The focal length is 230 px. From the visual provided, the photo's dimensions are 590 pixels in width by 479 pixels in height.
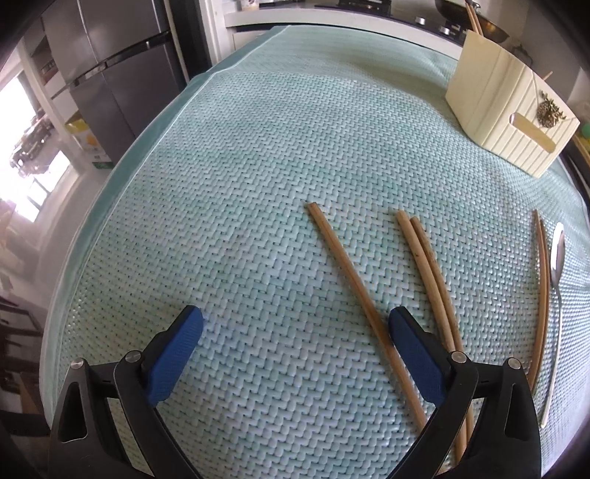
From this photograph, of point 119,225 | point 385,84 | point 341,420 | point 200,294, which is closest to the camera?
point 341,420

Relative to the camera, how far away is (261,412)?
0.090 meters

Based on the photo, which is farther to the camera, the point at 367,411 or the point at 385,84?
the point at 385,84

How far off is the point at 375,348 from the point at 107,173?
76.11 inches

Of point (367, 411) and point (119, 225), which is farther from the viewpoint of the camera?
point (119, 225)

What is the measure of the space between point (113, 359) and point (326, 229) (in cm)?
16.1

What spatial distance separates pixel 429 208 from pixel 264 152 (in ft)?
0.428

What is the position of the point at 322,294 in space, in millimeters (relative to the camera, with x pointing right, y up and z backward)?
(15, -29, -119)

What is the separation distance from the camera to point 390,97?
209 millimetres

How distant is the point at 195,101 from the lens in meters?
0.211

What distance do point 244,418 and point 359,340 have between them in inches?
2.88

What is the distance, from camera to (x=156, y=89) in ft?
1.998

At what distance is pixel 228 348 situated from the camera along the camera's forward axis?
105 mm

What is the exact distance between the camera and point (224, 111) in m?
0.201

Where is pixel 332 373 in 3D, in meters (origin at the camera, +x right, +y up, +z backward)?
(0.019, -0.067, -0.099)

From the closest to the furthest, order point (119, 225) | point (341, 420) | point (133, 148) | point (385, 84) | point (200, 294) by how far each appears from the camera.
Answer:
point (341, 420) → point (200, 294) → point (119, 225) → point (133, 148) → point (385, 84)

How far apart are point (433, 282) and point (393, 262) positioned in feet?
0.091

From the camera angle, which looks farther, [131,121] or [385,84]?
[131,121]

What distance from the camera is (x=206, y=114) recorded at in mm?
199

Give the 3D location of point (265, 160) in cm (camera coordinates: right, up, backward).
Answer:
(-2.2, 5.9, -16.3)

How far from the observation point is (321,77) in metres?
0.218

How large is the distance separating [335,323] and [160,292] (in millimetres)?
103

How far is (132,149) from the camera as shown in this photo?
18.3cm
